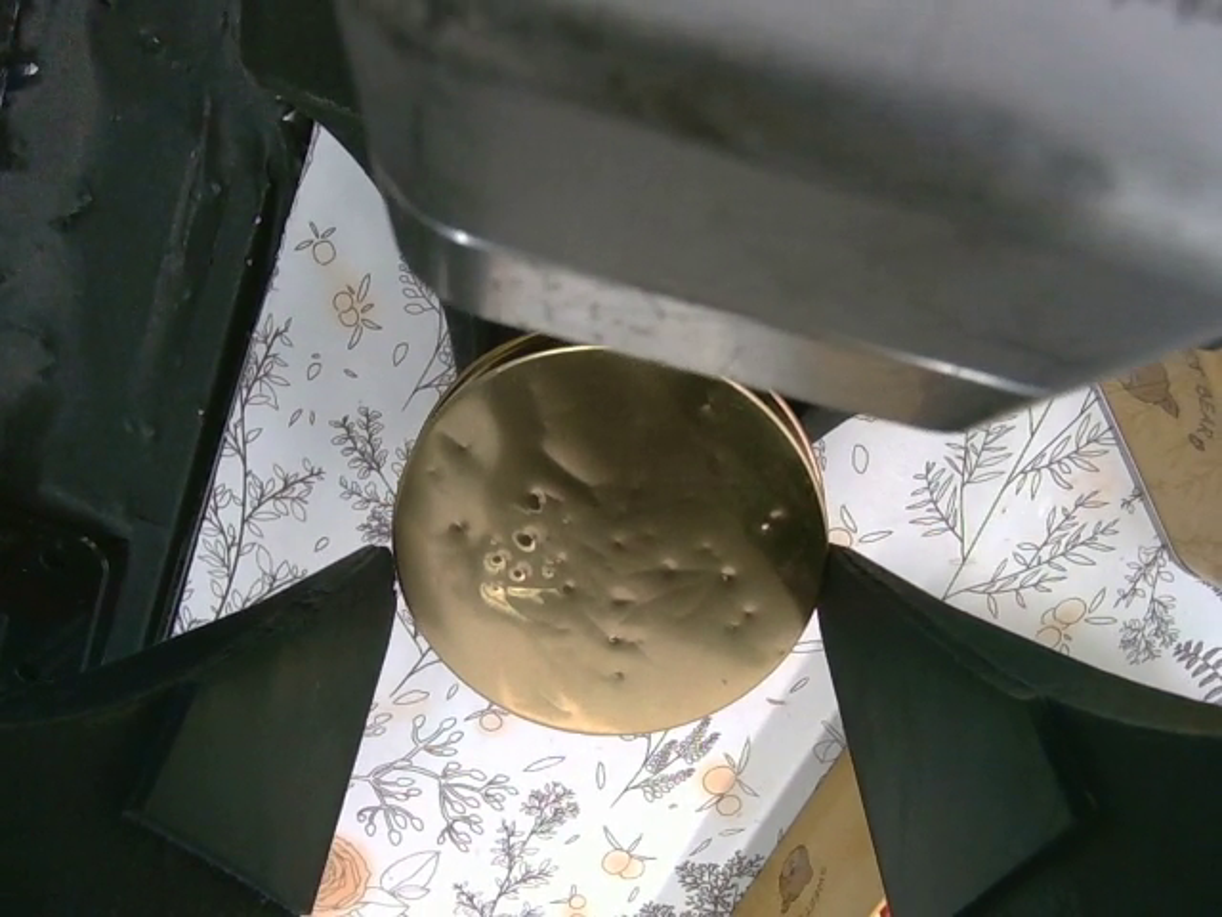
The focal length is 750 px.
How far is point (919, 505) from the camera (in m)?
0.212
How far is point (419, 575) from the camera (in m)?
0.141
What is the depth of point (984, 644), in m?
0.093
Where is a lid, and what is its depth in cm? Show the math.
Position in the image: (611, 535)
Edge pixels: (400, 491), (816, 600)
Apparent size = √((816 − 400)² + (600 − 491)²) = 430 px
Physical size ≈ 8.0 cm
Depth = focal length × physical size / apparent size = 750 × 8.0 / 430 = 14.0 cm
